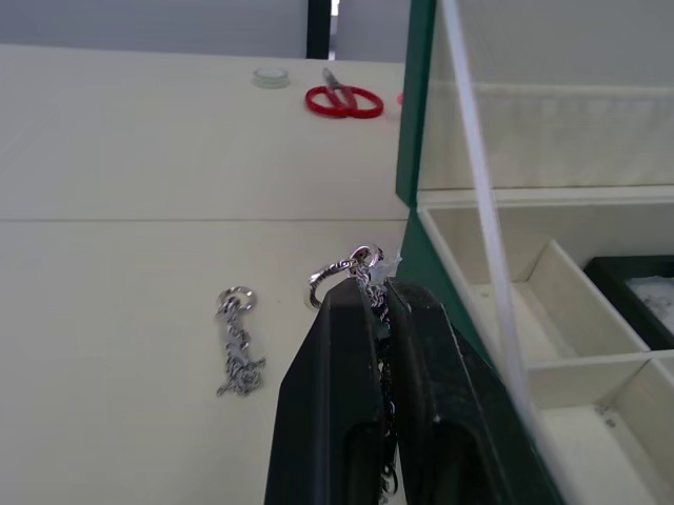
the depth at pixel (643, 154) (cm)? 24.4 cm
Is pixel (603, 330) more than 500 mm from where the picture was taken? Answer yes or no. no
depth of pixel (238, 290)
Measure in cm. 23.9 cm
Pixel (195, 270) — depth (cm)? 25.0 cm
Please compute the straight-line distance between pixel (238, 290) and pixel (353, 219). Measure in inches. 4.0 in
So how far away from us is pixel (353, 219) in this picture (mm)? 300 mm
